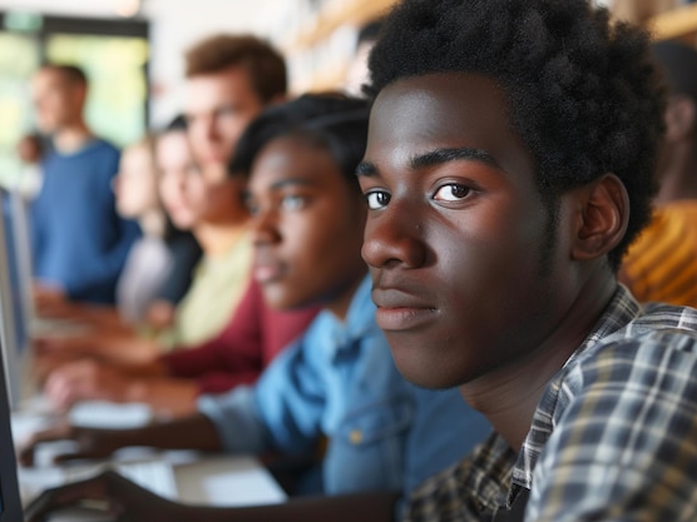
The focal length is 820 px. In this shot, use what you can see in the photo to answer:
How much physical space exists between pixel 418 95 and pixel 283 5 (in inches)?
156

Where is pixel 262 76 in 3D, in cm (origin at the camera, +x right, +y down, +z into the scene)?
(-23, -49, 217)

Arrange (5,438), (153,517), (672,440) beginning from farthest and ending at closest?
1. (153,517)
2. (5,438)
3. (672,440)

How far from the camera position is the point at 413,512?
2.92 feet

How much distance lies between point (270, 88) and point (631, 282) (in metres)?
1.25

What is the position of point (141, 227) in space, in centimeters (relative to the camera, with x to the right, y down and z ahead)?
(-91, -15, 355)

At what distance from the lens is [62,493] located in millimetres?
951

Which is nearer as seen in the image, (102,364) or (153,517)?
(153,517)

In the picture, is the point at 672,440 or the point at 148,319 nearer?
the point at 672,440

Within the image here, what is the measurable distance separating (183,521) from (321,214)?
52 centimetres

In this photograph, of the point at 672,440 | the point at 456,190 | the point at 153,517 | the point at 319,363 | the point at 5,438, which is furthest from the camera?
the point at 319,363

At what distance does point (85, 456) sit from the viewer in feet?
4.33

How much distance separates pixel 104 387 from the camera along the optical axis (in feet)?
5.76

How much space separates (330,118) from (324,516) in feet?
2.06

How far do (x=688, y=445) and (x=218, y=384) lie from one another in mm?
1456

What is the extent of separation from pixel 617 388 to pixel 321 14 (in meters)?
3.51

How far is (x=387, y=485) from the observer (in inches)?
43.1

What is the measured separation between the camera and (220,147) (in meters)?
2.23

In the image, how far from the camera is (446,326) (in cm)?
62

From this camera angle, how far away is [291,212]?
4.17ft

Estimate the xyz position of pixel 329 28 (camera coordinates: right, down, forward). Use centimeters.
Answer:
(-9, -103, 360)

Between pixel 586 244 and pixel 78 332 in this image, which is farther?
pixel 78 332

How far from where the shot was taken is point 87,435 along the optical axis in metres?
1.34
